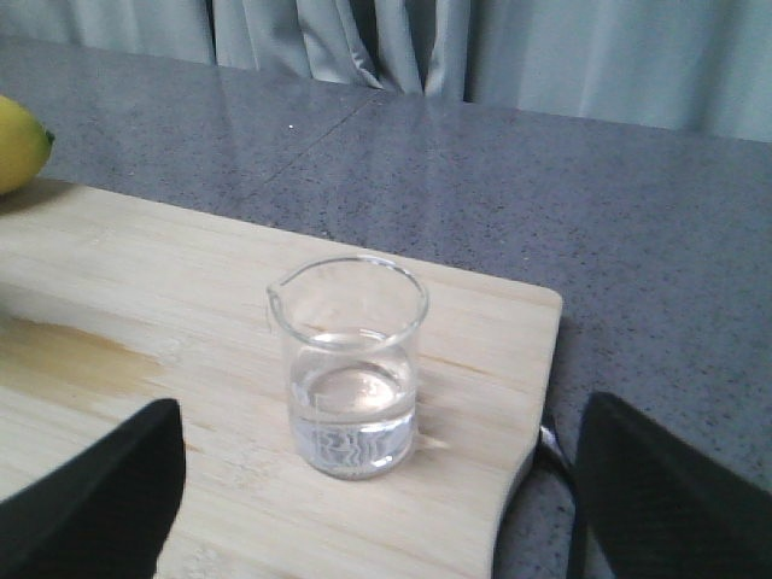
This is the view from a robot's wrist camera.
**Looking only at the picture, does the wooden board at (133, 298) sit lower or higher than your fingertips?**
Higher

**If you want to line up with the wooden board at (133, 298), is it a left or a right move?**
Left

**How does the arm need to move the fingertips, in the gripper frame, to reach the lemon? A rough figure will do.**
Left by 20 centimetres, up by 2 centimetres, forward by 25 centimetres

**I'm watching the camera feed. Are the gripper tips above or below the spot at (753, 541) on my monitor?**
Above

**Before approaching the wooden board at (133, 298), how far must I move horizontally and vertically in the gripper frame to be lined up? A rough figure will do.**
Left by 12 centimetres, down by 4 centimetres

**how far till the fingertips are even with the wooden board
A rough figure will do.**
16 centimetres

